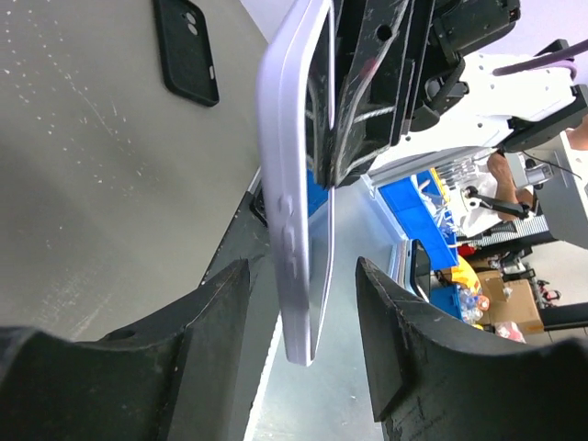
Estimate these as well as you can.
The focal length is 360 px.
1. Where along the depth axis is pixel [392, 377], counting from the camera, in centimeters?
Pixel [392, 377] sits about 8.5 cm away.
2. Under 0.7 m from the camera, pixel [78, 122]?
yes
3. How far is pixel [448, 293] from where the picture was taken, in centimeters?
It's roughly 293.9 cm from the lens.
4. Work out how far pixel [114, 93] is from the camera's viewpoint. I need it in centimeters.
I'd say 34.6 cm.
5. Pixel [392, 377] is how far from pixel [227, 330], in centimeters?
They're about 4.9 cm apart.
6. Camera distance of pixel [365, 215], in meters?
Around 0.787 m.
